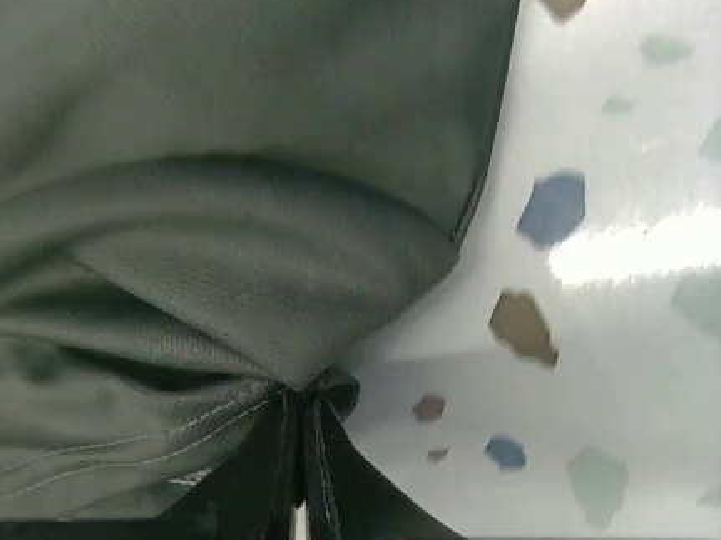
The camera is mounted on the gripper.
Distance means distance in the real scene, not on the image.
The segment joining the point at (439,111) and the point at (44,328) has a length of 10 centimeters.
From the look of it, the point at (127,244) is 14 centimeters from the camera.
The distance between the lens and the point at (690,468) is 15 centimeters.
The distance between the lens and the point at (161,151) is 14 centimeters.
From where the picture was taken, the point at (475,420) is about 15 centimeters away.
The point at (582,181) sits 13 centimeters from the camera.
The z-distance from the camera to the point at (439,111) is 13 centimeters.
